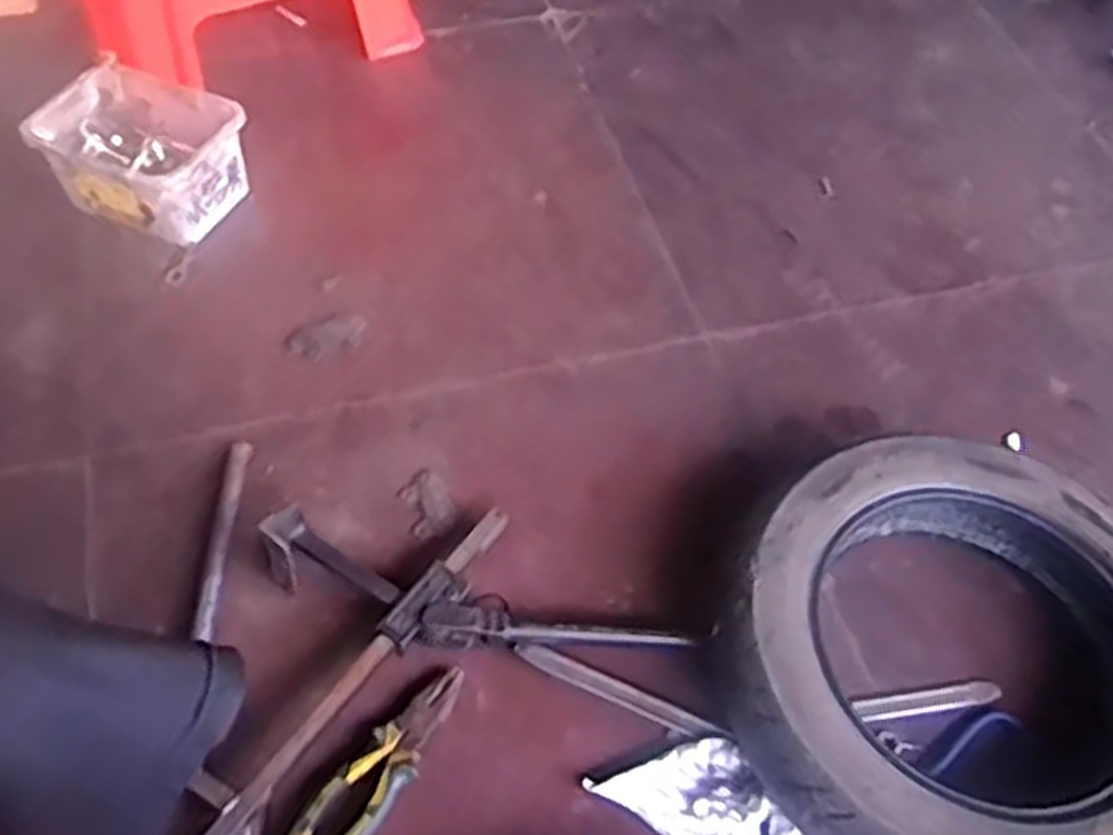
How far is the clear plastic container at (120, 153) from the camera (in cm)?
106.4
